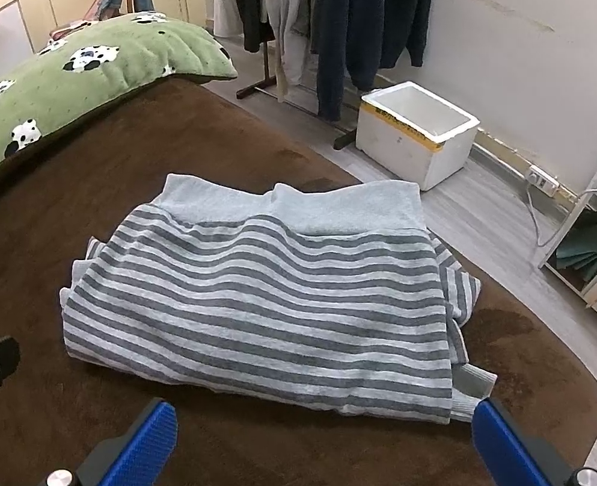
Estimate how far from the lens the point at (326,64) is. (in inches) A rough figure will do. 38 inches
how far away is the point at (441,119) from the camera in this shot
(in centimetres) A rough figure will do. 117 centimetres
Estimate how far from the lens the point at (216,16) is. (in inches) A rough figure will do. 48 inches
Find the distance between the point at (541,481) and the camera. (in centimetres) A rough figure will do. 6 centimetres
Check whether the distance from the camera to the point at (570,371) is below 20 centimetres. nope
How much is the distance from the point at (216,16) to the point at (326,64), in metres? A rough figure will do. 0.60 metres
